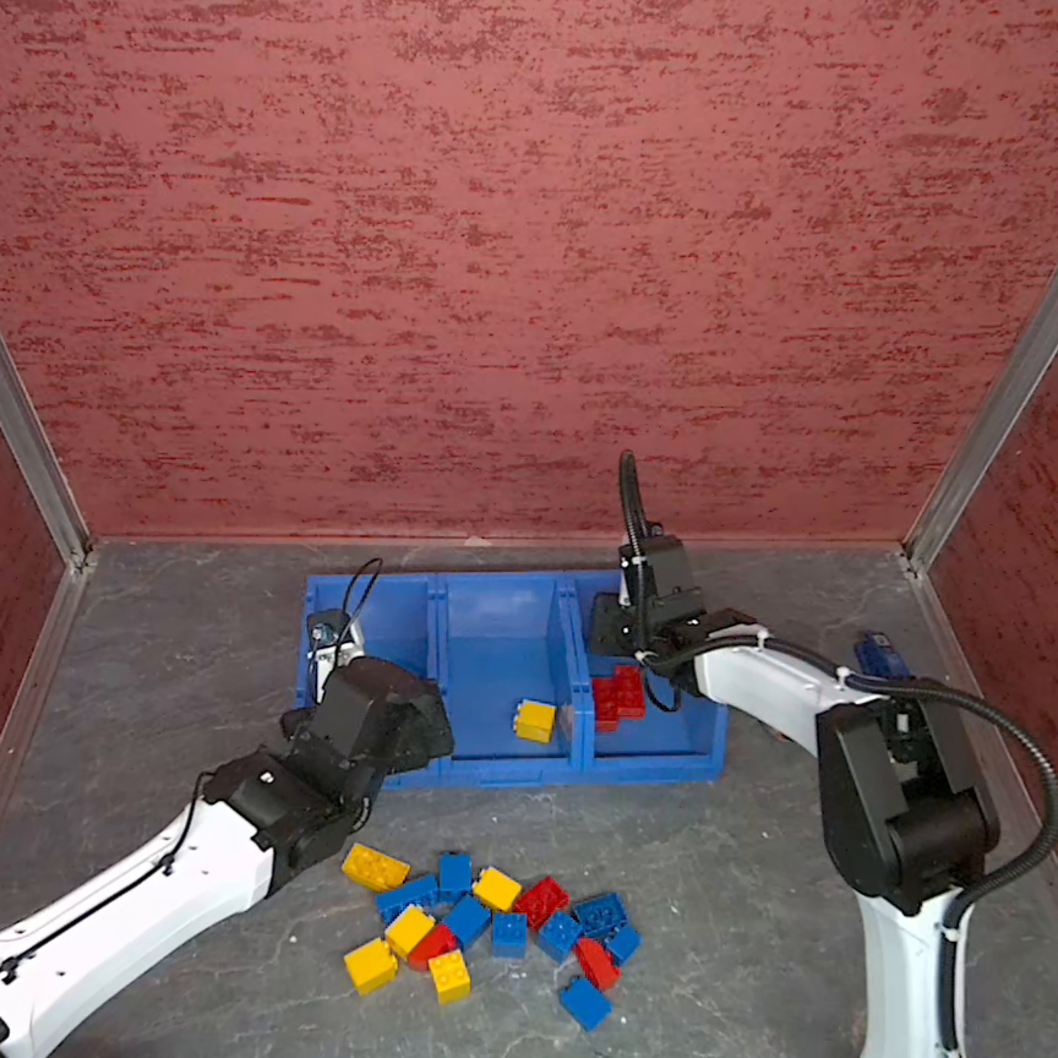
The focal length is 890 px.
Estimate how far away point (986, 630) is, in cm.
113.4
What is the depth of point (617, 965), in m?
0.863
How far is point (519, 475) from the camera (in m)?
1.177
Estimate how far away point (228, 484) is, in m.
1.196
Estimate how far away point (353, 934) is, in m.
0.896
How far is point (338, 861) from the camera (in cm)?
94.8
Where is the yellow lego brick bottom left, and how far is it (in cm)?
(370, 966), 85.2 cm
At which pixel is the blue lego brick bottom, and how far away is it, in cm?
(581, 997), 85.6 cm
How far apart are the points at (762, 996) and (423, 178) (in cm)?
86.8
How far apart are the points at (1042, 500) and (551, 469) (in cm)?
57.5
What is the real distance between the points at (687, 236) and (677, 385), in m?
0.184
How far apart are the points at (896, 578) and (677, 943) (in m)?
0.622
